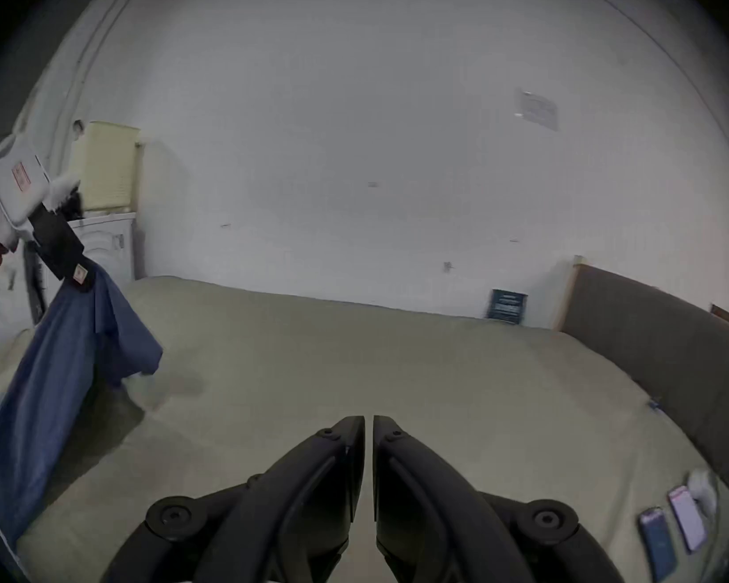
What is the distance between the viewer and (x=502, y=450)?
0.300 meters

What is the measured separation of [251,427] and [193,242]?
1.072 m

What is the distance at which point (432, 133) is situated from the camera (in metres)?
0.839

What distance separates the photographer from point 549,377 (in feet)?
1.634

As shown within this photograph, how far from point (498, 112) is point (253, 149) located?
103.5cm

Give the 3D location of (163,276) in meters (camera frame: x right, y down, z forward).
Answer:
(-1.064, -0.098, 1.061)

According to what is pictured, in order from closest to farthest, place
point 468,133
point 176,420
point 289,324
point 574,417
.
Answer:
1. point 176,420
2. point 574,417
3. point 289,324
4. point 468,133

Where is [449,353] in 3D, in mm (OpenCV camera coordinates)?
(221, 159, 618)

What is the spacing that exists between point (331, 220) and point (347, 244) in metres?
0.113

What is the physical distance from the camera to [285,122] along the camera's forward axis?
86.9 cm

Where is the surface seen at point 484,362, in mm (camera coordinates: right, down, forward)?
(307, 179, 577)

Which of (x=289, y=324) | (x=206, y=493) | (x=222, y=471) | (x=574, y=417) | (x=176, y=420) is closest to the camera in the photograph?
(x=206, y=493)

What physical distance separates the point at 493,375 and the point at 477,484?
0.319m

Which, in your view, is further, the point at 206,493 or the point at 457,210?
the point at 457,210

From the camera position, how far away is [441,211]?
0.916 meters

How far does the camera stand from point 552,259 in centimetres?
90.8

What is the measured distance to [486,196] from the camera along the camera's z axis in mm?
882

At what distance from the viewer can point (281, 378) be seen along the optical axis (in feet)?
1.455

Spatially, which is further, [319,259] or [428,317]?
[319,259]

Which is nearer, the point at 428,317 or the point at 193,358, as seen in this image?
the point at 193,358

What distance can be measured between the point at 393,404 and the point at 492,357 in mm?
357

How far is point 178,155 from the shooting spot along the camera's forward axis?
0.927 metres

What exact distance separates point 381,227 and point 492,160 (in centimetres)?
53.8
